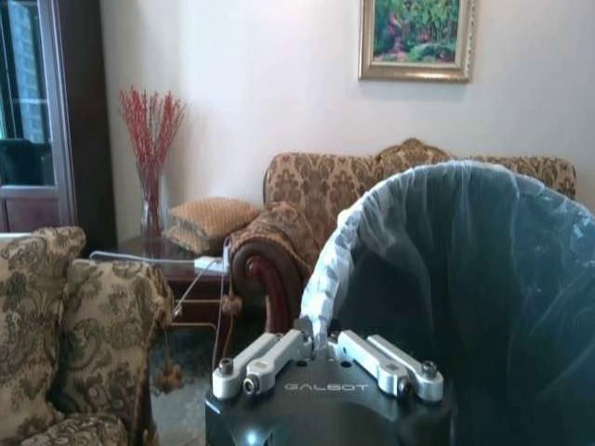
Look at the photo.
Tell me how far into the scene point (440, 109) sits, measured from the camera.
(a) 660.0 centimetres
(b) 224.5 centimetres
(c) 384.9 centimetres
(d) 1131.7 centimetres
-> b
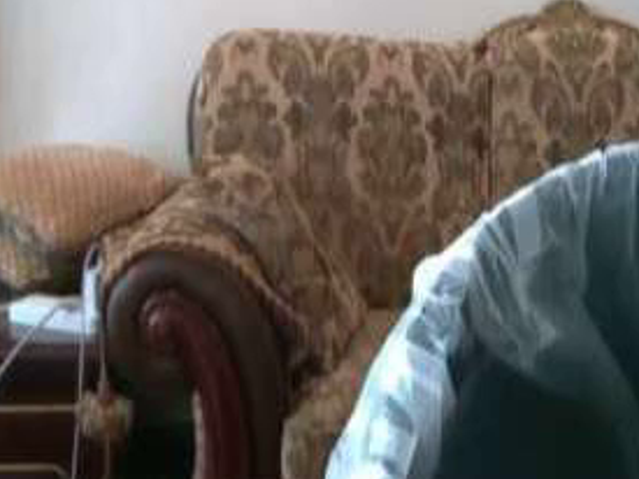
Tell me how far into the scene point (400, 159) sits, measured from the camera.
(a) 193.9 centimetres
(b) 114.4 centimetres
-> a
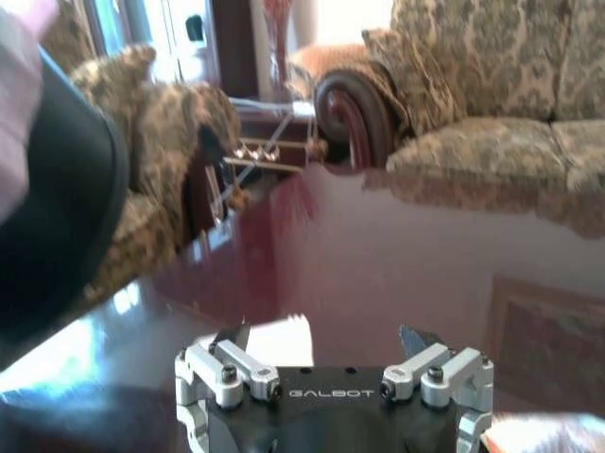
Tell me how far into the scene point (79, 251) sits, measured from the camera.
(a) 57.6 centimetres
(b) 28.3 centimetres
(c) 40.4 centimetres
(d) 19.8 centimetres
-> b
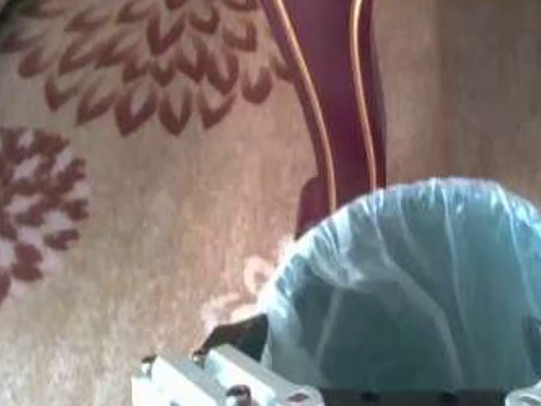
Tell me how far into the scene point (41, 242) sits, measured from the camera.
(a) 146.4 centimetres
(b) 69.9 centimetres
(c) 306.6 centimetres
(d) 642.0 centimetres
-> b
